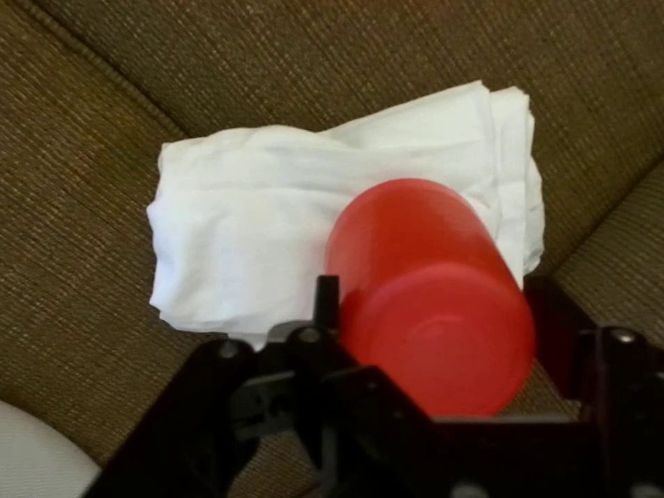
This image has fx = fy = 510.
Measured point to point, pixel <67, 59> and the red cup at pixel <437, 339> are 0.23 m apart.
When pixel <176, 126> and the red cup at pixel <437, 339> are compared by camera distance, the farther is pixel <176, 126>.
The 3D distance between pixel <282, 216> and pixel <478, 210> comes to 0.09 m.
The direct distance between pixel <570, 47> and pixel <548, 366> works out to 0.20 m.
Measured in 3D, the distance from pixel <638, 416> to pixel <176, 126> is 0.25 m.
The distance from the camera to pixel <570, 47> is 0.27 m.
